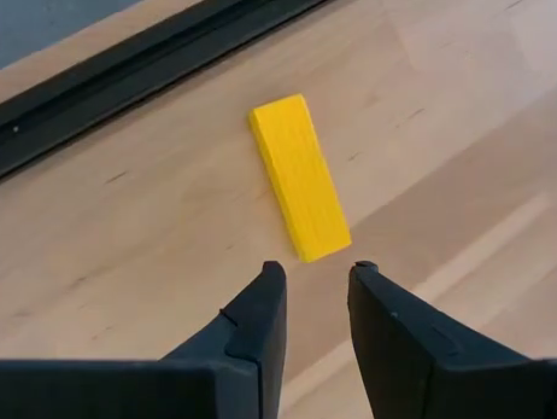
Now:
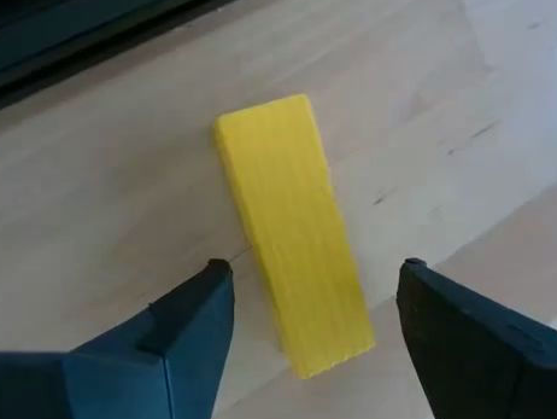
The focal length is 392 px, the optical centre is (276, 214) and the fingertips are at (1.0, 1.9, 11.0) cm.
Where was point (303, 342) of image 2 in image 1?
[308, 237]
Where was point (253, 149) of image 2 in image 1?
[273, 128]
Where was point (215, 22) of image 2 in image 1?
[247, 55]
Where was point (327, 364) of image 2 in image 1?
[323, 252]
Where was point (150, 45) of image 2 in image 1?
[209, 72]
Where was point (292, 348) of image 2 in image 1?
[301, 241]
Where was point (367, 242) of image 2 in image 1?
[345, 184]
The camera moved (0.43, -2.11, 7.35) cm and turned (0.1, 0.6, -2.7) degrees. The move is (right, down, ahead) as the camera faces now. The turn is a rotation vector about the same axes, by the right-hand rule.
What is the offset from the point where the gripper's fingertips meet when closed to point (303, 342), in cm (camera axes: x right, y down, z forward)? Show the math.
In image 1: (308, 237)
Lens distortion: small
With the camera's turn undone = (308, 237) rotated by (-0.1, -0.6, 2.7) degrees = (303, 239)
Disparity in y = 239 - 342 = -103 px
Pixels from centre = 239 - 214 = 25 px
Depth = (focal length · move down - pixels from centre · move ahead) / disparity = (392 · (-2.11) - 25 · 7.35) / (-103) = (-827.12 - 183.75) / (-103) = -1010.87 / (-103) = 9.8 cm
Right of the camera = (x - centre x) · depth / focal length = (303 - 276) · 9.8 / 392 = 0.7 cm
Down from the camera = (y - centre y) · depth / focal length = (342 - 214) · 9.8 / 392 = 3.2 cm
Offset = (right, down, depth) - fingertips = (0.7, 3.2, 9.8) - (1.0, 1.9, 11.0) = (-0.3, 1.3, -1.2) cm
Between the fingers? yes
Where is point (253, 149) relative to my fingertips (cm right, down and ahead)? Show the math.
In image 1: (273, 128)
Lens distortion: small
With the camera's turn undone = (273, 128) rotated by (-0.1, -0.6, 2.7) degrees = (273, 129)
Disparity in x = 273 - 253 = 20 px
Pixels from centre = 273 - 276 = -3 px
Depth = (focal length · move right - pixels from centre · move ahead) / disparity = (392 · 0.43 - (-3) · 7.35) / 20 = (168.56 - (-22.05)) / 20 = 190.61 / 20 = 9.5 cm
Right of the camera = (x - centre x) · depth / focal length = (253 - 276) · 9.5 / 392 = -0.6 cm
Down from the camera = (y - centre y) · depth / focal length = (149 - 214) · 9.5 / 392 = -1.6 cm
Offset = (right, down, depth) - fingertips = (-0.6, -1.6, 9.5) - (1.0, 1.9, 11.0) = (-1.6, -3.5, -1.5) cm
Between the fingers? no
